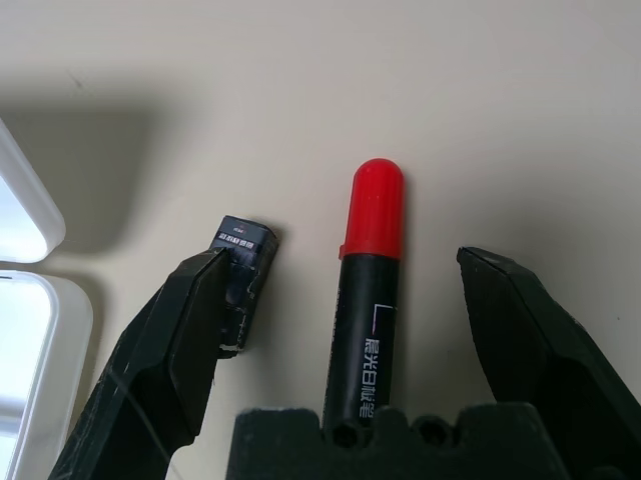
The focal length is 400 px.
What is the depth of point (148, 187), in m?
0.147
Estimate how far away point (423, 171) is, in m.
0.129
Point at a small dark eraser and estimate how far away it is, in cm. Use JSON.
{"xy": [252, 244], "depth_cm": 12.3}
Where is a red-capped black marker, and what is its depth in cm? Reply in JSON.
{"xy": [359, 377], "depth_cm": 10.2}
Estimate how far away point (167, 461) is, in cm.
8.4
